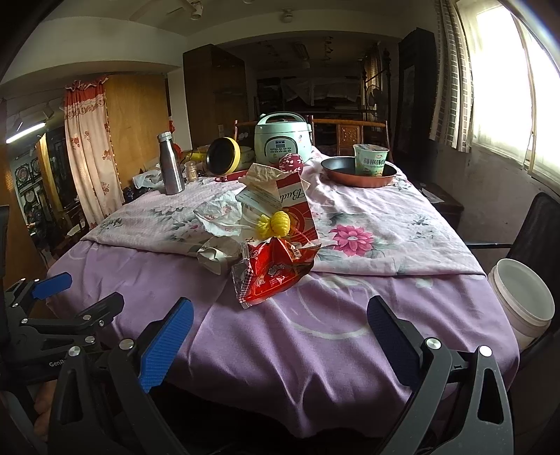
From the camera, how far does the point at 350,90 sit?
392.9 centimetres

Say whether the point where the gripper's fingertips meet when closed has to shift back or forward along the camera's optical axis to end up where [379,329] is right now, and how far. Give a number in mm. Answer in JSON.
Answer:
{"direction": "back", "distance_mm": 36}

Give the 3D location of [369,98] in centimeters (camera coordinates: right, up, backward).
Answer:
(113.9, 180.1, -217.8)

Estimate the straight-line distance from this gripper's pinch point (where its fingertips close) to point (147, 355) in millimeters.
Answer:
86

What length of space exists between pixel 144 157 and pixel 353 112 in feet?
14.523

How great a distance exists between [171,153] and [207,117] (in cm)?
205.9

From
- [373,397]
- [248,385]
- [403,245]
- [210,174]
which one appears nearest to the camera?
[373,397]

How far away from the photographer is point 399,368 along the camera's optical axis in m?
0.068

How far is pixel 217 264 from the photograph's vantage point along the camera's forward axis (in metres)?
0.280

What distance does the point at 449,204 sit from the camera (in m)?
1.068

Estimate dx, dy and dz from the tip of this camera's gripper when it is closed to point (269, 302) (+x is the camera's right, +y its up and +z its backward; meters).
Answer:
(-0.015, -0.037, -0.110)

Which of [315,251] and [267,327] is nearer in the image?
[267,327]

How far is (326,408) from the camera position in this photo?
0.140m

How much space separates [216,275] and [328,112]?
17.025 ft

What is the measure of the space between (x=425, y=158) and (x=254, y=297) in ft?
6.026

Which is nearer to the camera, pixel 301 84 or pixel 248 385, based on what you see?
pixel 248 385

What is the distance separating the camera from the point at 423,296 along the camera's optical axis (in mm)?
226

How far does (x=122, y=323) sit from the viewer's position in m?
0.205

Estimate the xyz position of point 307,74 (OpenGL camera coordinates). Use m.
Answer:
(0.612, 3.795, -3.905)

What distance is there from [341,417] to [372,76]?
12.511 ft

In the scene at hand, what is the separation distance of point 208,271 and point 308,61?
4.856 meters

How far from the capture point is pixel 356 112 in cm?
415.6

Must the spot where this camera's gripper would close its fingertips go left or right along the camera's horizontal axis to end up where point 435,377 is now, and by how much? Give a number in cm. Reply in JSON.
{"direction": "right", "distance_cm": 5.0}

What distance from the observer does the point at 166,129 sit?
221.2cm

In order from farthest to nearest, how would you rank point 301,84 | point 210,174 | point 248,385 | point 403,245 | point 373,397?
point 301,84 → point 210,174 → point 403,245 → point 248,385 → point 373,397

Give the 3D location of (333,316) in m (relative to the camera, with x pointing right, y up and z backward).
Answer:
(0.057, -0.086, -0.221)

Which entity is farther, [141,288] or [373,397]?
[141,288]
